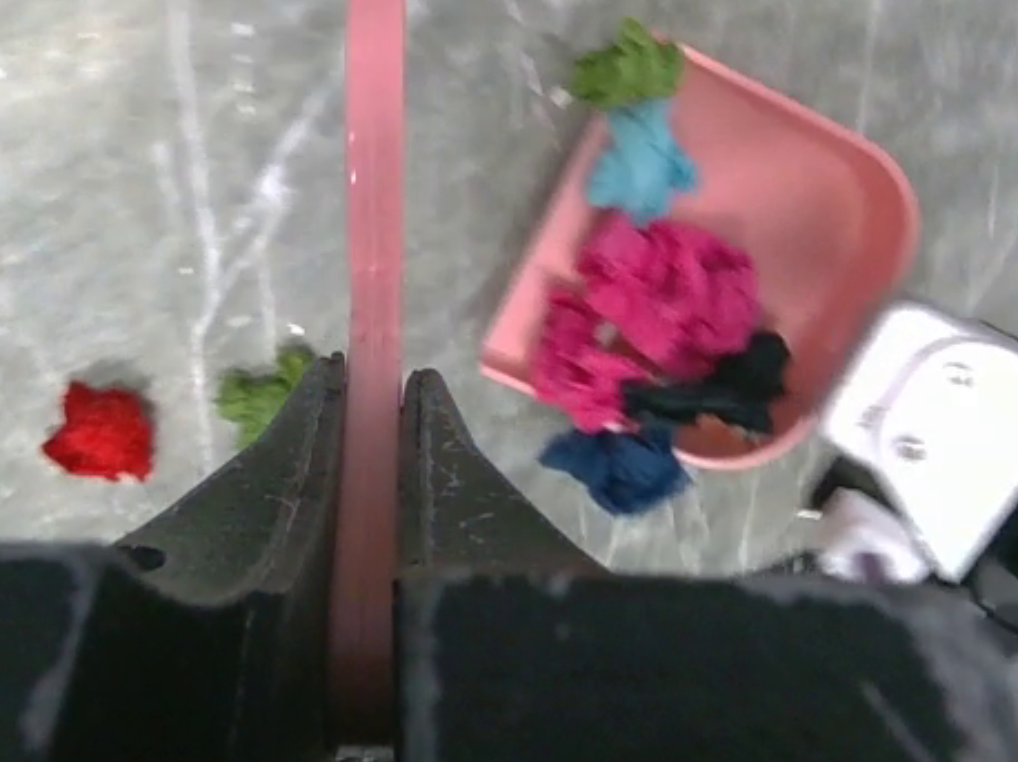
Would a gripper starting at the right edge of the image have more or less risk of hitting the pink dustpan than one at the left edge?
more
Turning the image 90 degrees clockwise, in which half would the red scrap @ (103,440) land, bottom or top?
top
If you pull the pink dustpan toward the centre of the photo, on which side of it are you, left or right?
left
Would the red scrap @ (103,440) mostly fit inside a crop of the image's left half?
yes
